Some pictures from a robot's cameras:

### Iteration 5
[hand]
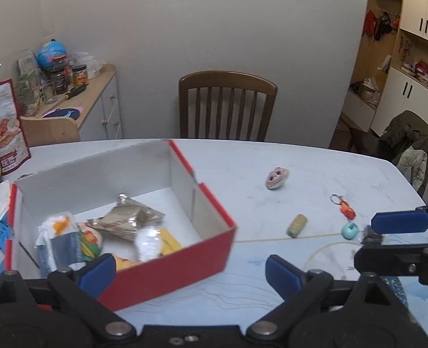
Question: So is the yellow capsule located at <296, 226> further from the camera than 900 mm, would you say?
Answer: no

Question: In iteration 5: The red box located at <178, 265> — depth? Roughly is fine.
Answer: Approximately 271 mm.


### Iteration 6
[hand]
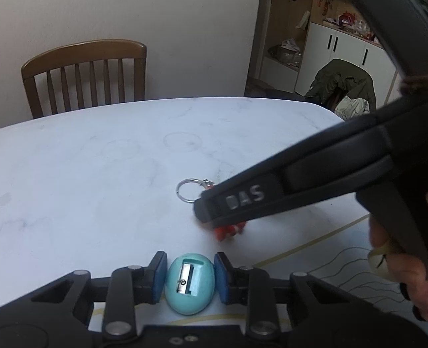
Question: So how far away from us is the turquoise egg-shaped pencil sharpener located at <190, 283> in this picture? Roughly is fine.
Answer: 135 mm.

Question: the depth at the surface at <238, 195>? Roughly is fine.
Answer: About 112 mm.

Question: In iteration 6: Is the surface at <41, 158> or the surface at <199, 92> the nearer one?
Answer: The closer one is the surface at <41, 158>.

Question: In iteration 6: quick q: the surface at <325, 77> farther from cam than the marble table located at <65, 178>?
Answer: yes

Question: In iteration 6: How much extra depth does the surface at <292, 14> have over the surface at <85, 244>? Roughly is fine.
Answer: Roughly 2133 mm.

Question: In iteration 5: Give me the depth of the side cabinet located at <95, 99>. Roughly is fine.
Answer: The side cabinet located at <95, 99> sits about 760 mm away.

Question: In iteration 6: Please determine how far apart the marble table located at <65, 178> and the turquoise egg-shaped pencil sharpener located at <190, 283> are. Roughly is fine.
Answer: It's about 172 mm.

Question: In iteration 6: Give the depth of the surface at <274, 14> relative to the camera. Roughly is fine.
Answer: Roughly 2469 mm from the viewpoint.

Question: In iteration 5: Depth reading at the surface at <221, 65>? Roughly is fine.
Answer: Roughly 1149 mm from the viewpoint.

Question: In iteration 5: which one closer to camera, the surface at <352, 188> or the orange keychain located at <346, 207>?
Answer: The orange keychain located at <346, 207> is in front.

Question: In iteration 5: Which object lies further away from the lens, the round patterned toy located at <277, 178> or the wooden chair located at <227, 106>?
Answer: The wooden chair is the farther one.

